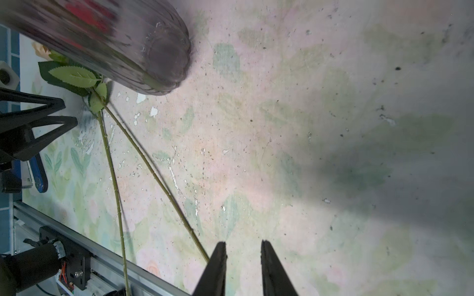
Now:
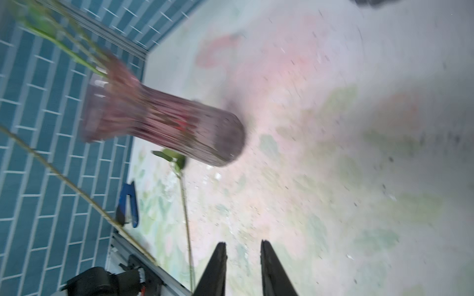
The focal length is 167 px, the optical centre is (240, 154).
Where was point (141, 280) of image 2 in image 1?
[60, 256]
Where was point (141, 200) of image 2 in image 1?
[46, 155]
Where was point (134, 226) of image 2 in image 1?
[41, 190]
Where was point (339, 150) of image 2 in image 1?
[328, 61]
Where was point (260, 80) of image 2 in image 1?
out of view
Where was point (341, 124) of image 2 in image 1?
[335, 19]
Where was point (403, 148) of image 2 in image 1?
[418, 51]
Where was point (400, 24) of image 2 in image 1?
out of view
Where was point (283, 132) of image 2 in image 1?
[249, 38]
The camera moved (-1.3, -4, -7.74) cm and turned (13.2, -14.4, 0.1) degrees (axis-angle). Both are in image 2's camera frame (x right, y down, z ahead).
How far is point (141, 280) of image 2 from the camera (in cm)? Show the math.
Same point in image 1: (60, 256)
Lens distortion: small, but non-square pixels can throw off triangulation
Depth by eye ~ 45.2 cm
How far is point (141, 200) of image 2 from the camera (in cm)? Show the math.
Same point in image 1: (46, 155)
Lens distortion: small
Without the rotation = (46, 155) rotated by (-13.2, 14.4, -0.1) degrees = (120, 190)
Parallax in x = 120 - 141 = -21 px
Pixels from centre = 120 - 240 = -120 px
Depth = (focal length * move right - pixels from centre * move ahead) / parallax = (167 * (-1.3) - (-120) * (-7.74)) / (-21) = (-217.1 - 928.8) / (-21) = -1145.9 / (-21) = 54.6 cm
